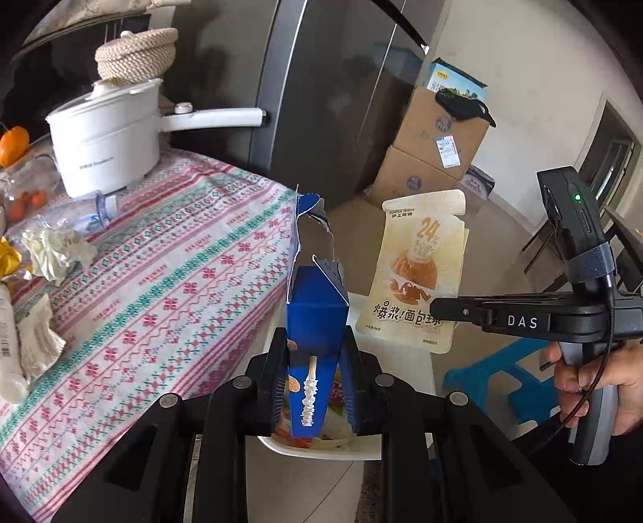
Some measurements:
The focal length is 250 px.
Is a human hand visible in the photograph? Yes, on the right side.
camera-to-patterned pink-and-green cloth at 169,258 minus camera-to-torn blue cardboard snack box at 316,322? Just about 16.6 centimetres.
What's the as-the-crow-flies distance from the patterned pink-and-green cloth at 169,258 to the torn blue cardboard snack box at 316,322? Around 24.5 centimetres, point to point.
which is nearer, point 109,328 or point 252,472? Point 109,328.
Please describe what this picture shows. A hand-held gripper holds an open packet over a waste bin, beside a table with a patterned cloth and a white pot, while a person's hand grips the handle of a second device on the right.
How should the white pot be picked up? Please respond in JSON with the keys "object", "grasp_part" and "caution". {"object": "white pot", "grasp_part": "long side handle", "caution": "keep it level and do not lift it by the lid"}
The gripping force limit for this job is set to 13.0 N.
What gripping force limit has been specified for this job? The specified gripping force limit is 13.0 N.
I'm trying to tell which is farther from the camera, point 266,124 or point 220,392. Point 266,124, I'd say.
